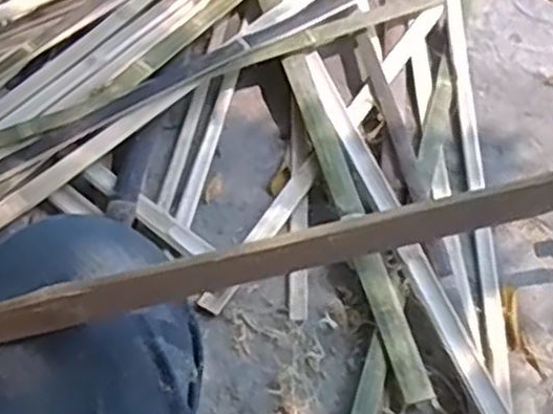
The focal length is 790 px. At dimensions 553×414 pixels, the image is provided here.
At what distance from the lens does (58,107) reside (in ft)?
3.28

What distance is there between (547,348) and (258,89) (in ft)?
1.63

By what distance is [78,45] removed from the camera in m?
1.04

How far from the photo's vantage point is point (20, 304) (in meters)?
0.40

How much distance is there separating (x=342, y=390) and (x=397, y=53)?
0.50 meters

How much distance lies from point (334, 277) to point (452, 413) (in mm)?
206

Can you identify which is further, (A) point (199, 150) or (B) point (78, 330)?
(A) point (199, 150)

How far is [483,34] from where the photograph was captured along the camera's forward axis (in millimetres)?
1176

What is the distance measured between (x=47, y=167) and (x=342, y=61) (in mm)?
432

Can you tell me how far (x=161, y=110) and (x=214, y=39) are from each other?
0.18 m

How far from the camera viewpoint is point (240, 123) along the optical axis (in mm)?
1056

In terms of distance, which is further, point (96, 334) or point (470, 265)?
point (470, 265)

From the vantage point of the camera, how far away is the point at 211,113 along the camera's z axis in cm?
105.3

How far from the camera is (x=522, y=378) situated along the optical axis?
34.66 inches

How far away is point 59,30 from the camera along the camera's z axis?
1.03 m

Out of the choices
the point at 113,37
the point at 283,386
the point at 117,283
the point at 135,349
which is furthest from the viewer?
the point at 113,37

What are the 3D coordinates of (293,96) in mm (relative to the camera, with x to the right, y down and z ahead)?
(23, -150, 1068)

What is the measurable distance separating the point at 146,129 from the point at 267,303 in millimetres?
283

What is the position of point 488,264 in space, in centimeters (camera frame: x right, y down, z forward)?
(25.3, 6.9, 94.6)

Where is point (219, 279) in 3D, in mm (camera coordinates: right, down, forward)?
(-30, 38, 416)

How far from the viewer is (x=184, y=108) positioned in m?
1.05

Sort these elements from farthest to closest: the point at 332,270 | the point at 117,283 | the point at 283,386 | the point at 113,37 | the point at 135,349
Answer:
1. the point at 113,37
2. the point at 332,270
3. the point at 283,386
4. the point at 135,349
5. the point at 117,283

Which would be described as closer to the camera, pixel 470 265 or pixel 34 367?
pixel 34 367
